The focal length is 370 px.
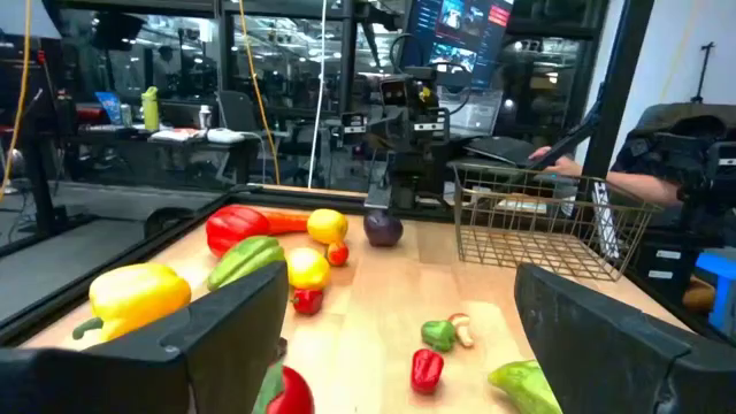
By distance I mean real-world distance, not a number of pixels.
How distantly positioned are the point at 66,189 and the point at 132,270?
3810mm

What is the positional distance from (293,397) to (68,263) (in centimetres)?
280.7

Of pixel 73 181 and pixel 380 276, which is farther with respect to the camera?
pixel 73 181

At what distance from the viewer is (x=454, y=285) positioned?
1.681 ft

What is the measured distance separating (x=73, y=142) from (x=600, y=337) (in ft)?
8.823

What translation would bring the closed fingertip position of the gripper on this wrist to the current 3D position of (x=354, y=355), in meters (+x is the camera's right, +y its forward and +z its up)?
(-0.027, 0.255, -0.123)

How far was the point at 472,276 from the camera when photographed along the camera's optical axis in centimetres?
54.3

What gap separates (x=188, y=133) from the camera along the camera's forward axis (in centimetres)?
207.2

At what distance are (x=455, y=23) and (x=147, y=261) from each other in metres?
0.996

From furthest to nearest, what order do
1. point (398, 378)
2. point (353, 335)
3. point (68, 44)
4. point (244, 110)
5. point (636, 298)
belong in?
point (68, 44), point (244, 110), point (636, 298), point (353, 335), point (398, 378)

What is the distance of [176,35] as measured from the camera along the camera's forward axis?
3.070m

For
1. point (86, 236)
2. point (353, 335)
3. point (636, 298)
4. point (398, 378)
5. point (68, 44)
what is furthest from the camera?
point (68, 44)

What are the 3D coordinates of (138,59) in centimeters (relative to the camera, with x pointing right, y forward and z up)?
(-198.3, 313.4, 129.0)

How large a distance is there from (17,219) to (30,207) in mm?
157

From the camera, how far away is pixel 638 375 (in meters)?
0.064

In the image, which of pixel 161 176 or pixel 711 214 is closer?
pixel 711 214

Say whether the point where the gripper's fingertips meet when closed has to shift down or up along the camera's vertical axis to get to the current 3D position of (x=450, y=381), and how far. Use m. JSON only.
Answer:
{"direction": "down", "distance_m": 0.137}

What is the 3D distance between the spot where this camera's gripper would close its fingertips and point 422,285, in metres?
0.409

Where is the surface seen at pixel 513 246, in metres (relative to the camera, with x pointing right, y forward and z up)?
(0.254, 0.665, -0.064)

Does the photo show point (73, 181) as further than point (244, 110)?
Yes

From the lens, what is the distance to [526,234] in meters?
0.729

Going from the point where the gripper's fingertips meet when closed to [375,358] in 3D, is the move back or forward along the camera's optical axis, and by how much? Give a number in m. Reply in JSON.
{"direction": "forward", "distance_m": 0.254}

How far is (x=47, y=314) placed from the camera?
37.3 cm

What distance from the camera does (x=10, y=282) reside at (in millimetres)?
2087

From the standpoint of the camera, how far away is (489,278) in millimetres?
543

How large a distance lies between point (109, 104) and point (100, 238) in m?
1.081

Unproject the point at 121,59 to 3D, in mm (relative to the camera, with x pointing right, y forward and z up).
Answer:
(-2130, 3134, 1291)
